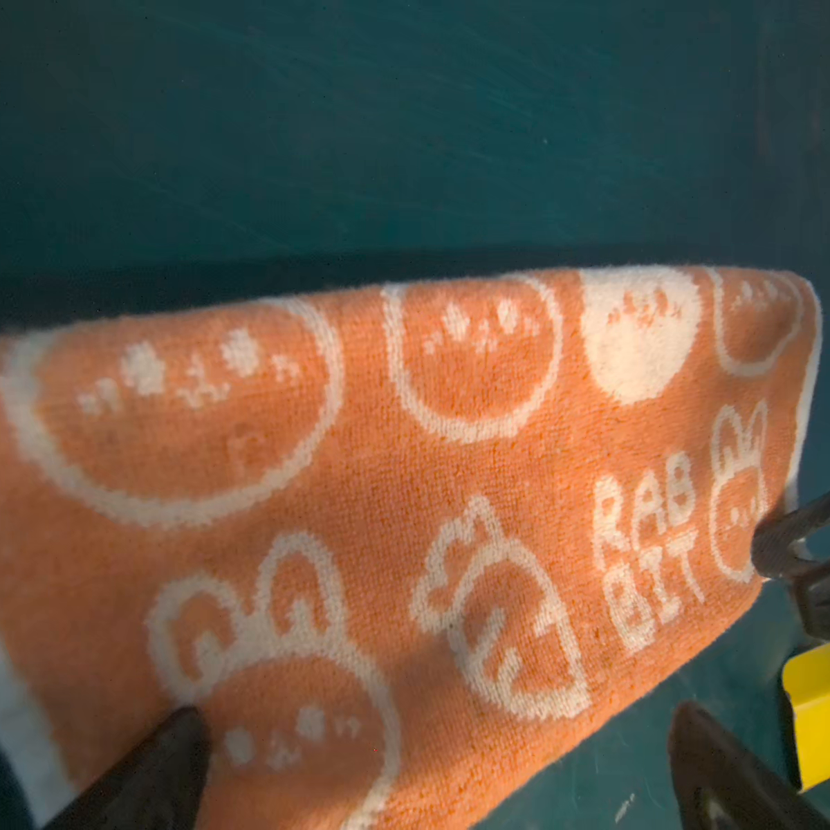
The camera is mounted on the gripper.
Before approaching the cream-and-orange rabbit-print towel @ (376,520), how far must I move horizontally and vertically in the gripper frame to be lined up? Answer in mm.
left 12 / up 26
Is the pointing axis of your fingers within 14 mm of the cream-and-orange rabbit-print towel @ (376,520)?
no
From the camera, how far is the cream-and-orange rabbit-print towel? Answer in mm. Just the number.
101
